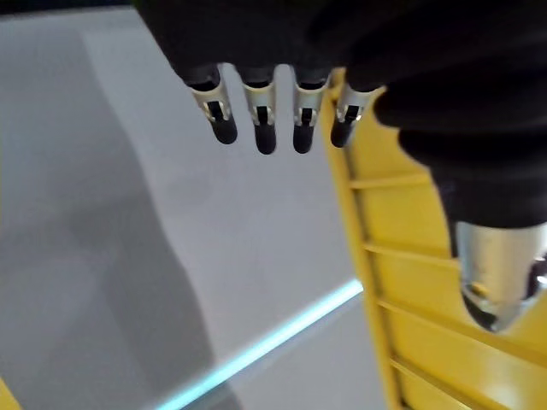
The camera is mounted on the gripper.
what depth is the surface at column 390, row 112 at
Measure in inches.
4.1 inches
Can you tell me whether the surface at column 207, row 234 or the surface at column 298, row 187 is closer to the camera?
the surface at column 207, row 234
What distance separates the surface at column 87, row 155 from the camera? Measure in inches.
22.4 inches
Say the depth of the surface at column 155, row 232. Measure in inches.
25.5 inches
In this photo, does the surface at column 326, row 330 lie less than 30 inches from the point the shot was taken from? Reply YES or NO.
NO
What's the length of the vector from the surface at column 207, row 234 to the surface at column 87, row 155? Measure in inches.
12.3 inches
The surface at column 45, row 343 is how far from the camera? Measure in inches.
22.9 inches
